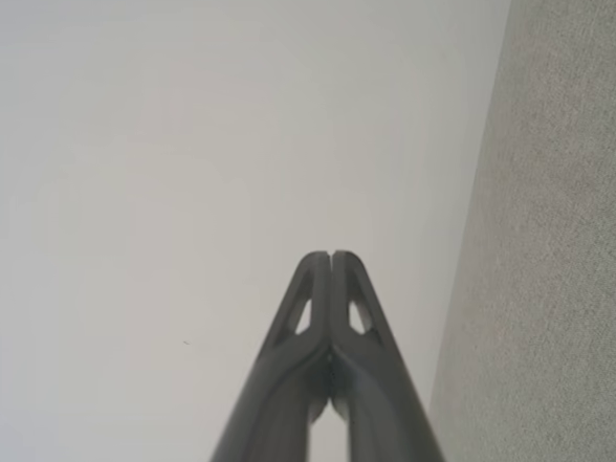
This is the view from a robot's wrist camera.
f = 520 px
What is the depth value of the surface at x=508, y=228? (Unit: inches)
about 13.3 inches
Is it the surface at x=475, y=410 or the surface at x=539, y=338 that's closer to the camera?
the surface at x=539, y=338
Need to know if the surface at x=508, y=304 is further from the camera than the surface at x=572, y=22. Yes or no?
yes
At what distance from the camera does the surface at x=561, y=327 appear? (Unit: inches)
about 10.4 inches
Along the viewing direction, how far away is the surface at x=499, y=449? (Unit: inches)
about 14.3 inches
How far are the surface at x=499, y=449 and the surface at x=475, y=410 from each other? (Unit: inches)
about 2.4 inches
